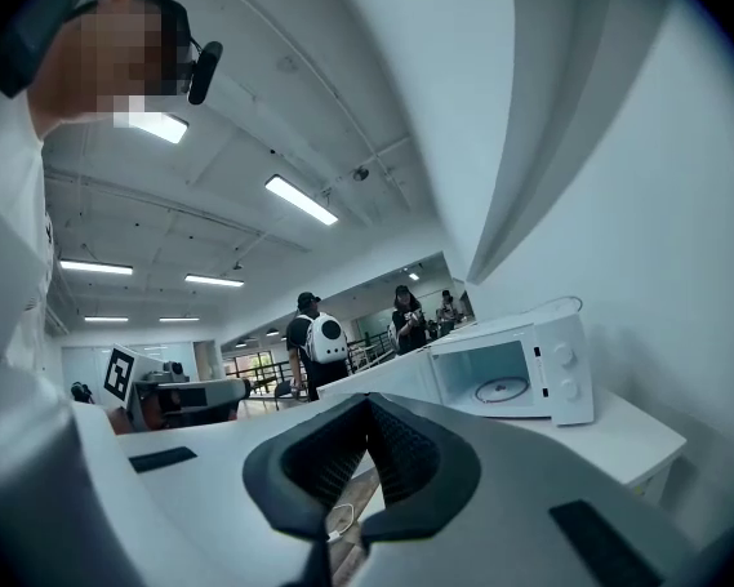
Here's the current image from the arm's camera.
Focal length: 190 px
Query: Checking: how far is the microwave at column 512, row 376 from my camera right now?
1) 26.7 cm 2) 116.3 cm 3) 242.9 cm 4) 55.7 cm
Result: 4
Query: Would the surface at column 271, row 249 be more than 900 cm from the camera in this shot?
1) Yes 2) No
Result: 2
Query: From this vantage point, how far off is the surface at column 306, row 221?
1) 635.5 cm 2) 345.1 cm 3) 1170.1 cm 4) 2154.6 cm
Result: 2
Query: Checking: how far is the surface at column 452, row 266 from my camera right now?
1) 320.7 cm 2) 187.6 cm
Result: 1
